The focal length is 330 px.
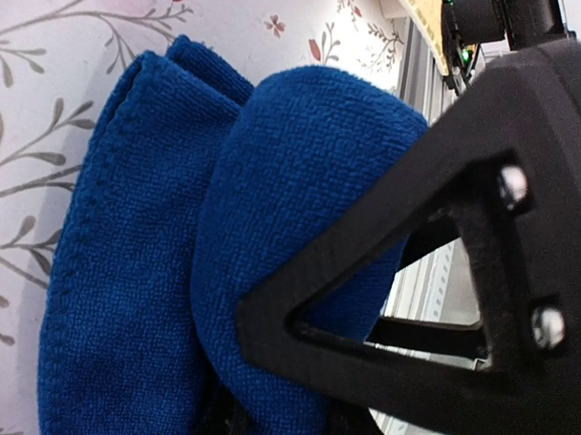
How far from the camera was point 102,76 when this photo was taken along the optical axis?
72mm

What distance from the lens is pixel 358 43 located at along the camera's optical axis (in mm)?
164

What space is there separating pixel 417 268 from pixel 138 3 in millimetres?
233

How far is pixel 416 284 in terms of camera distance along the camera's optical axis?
0.231m

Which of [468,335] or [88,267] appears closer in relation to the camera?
[88,267]

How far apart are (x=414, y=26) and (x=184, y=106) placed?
247 mm

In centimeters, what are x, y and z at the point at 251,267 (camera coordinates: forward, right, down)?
(6.8, -0.8, 1.1)

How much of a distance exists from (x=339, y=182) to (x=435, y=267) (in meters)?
0.234

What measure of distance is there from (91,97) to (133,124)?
0.020m

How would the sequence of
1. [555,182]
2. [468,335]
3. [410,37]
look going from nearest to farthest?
[555,182]
[468,335]
[410,37]

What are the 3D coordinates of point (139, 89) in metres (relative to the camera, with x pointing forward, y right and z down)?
(0.065, -0.034, -0.029)

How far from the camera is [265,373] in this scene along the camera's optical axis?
66 mm

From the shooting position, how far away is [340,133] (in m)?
0.060

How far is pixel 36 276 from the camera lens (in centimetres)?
6.2

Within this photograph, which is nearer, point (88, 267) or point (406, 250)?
point (88, 267)

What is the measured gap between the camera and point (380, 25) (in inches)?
7.27

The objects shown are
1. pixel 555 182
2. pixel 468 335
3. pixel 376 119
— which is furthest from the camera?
pixel 468 335

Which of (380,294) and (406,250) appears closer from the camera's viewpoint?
(380,294)

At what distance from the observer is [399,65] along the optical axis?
0.205 meters

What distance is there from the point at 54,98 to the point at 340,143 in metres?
0.070

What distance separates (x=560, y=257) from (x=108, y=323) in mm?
90

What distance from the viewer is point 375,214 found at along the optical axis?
0.175 feet

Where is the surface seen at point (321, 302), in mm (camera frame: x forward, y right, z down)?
(69, 7, 19)
